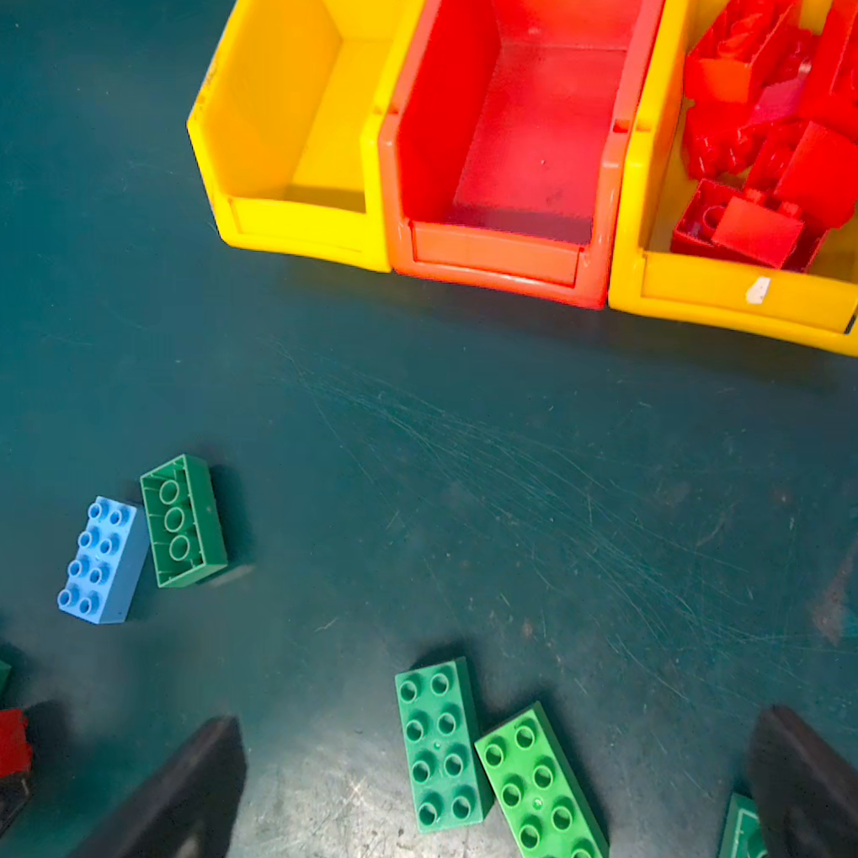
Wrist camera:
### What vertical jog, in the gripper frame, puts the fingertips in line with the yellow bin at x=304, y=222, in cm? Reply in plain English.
Move 3.9cm up.

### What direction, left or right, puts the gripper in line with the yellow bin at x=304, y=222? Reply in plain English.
Left!

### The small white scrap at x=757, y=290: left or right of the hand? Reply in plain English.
Going by the photo, right.

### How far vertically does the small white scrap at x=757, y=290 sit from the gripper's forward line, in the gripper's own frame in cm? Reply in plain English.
2.5cm up in the tool frame.

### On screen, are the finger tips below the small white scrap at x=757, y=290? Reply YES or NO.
YES.

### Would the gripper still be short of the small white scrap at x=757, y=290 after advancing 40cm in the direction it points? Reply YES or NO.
NO

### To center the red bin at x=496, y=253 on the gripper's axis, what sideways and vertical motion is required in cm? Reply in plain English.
That's 1.5cm right and 3.1cm up.

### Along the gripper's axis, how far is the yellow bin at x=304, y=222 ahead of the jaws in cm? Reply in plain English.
27.7cm from the fingertips.

